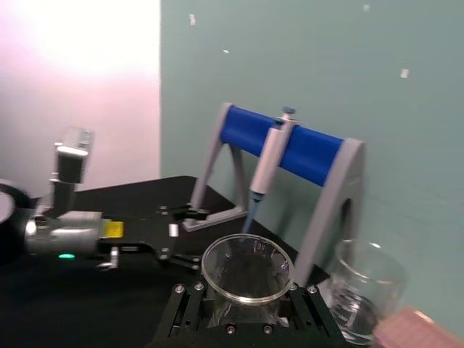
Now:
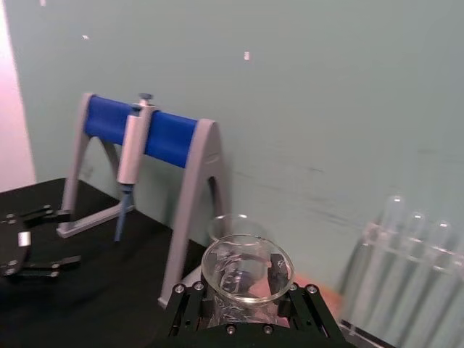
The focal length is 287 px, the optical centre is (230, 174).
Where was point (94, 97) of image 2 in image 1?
[233, 107]
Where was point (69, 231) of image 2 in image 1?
[193, 226]
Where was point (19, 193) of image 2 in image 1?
[153, 185]
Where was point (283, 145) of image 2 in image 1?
[439, 174]
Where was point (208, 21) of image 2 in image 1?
[361, 37]
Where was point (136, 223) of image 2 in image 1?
[250, 230]
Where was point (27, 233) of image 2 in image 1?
[176, 226]
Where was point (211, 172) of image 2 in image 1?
[348, 194]
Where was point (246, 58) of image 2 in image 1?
[402, 75]
